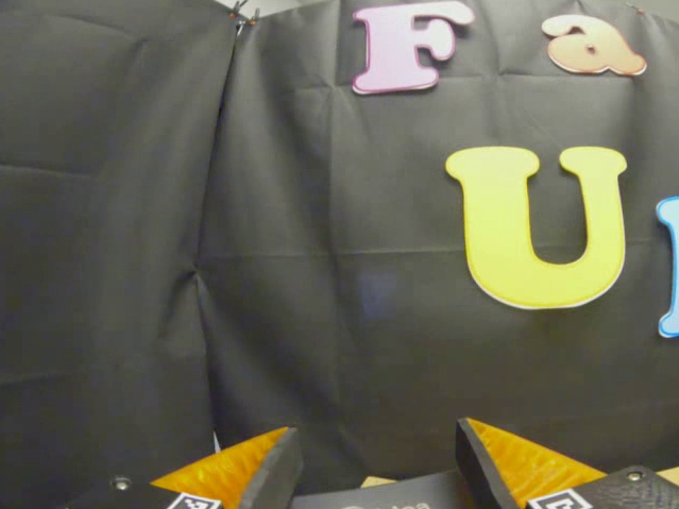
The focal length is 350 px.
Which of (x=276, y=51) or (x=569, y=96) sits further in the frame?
(x=276, y=51)

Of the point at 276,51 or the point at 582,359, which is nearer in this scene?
the point at 582,359

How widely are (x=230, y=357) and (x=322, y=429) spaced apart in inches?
10.57

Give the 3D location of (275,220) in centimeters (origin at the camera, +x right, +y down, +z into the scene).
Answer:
(-13.4, -8.0, 69.4)

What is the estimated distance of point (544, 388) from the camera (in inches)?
18.10

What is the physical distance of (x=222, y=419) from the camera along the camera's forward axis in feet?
2.23

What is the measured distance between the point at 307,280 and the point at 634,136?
756 millimetres

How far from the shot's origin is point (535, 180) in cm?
52.3

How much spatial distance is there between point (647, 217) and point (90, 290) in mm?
1039

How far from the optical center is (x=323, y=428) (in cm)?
64.3

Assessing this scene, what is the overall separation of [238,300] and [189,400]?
281mm

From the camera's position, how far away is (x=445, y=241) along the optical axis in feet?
1.88

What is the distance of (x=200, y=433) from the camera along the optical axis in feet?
2.05

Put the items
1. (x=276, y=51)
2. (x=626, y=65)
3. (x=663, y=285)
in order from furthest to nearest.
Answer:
(x=276, y=51) > (x=626, y=65) > (x=663, y=285)

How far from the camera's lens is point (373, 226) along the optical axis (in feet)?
2.06

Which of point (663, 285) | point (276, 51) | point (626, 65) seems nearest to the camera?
point (663, 285)

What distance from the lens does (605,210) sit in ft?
1.50

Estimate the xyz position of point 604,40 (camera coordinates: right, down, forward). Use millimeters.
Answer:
(620, -610, 470)

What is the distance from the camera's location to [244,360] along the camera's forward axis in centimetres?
68.8

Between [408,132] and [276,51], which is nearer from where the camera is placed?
[408,132]

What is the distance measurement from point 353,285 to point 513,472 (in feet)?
1.79

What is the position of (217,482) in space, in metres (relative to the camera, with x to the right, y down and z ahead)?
(-0.049, 0.095, 0.093)

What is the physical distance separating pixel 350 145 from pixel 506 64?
1.366 ft
